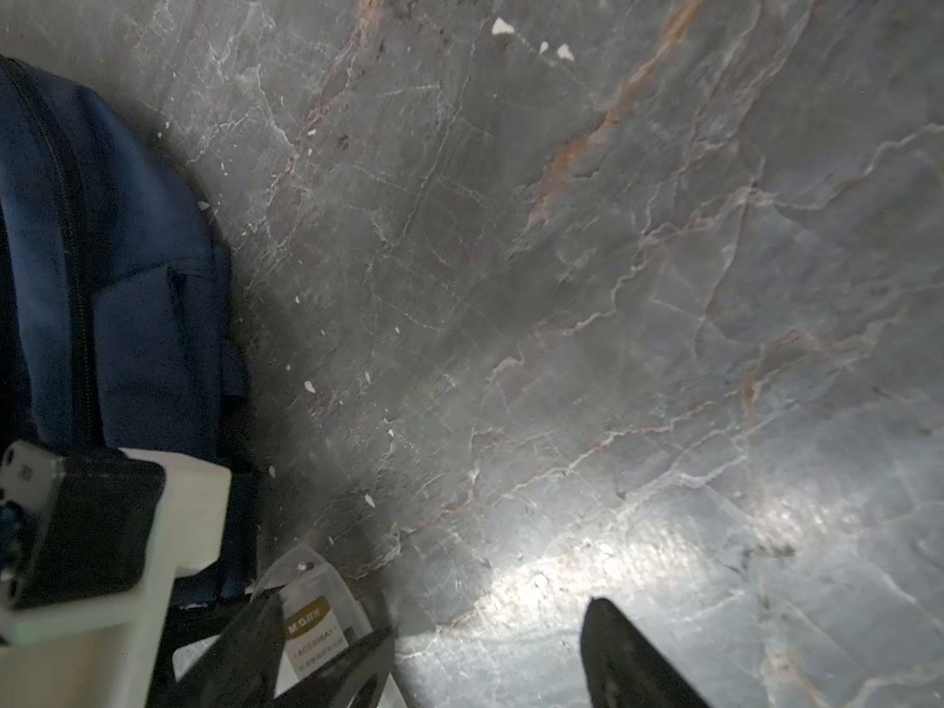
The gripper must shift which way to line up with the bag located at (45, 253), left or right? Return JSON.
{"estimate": "left"}

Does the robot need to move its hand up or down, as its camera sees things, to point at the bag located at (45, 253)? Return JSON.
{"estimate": "up"}

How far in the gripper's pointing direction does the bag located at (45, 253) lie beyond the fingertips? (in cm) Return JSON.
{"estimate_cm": 11.1}

